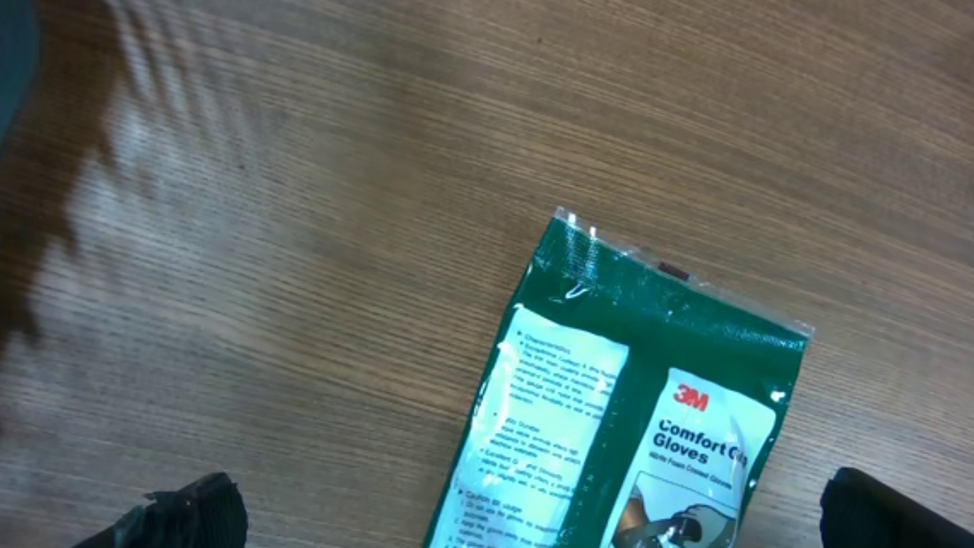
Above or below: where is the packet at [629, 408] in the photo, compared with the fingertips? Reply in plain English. The packet at [629, 408] appears above the fingertips in the photo.
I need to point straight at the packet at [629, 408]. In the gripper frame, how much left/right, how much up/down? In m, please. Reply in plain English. The sideways and vertical offset from the gripper's axis to the packet at [629, 408] is 0.041m to the right and 0.070m down.
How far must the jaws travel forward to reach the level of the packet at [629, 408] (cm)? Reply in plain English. Measured along the approach axis, the fingertips are short of the packet at [629, 408] by 12.3cm.
